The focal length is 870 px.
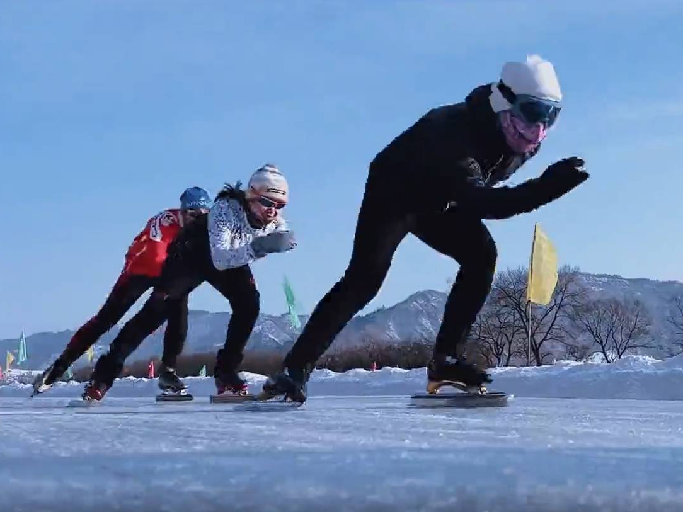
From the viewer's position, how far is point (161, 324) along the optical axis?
16.8 ft

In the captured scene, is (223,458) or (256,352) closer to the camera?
(223,458)

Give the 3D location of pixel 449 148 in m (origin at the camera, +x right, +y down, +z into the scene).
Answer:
(0.40, -0.40, 3.27)

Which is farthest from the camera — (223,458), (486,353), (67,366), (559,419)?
(486,353)

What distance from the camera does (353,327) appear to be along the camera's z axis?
2586 inches

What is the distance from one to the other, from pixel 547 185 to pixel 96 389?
9.33 feet

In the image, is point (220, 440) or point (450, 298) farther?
point (450, 298)

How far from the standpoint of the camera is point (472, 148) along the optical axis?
3.31m

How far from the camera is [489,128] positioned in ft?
11.0

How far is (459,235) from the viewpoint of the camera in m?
3.64

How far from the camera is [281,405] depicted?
3.39 m

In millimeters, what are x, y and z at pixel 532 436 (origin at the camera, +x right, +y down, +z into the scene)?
(363, 344, 1663)

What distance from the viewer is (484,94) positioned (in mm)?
3376

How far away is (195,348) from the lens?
151 feet

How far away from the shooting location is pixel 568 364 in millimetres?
8463

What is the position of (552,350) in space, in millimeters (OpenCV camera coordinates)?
(14536, 6518, 60266)

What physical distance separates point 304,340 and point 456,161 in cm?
92

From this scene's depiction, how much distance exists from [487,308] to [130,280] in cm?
4947

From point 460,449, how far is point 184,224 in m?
4.14

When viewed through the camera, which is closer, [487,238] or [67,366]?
[487,238]

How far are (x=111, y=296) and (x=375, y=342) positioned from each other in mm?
47159

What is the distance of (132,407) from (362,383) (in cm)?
492

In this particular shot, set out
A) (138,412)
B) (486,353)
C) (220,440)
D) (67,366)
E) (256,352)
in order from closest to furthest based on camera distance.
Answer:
(220,440), (138,412), (67,366), (256,352), (486,353)
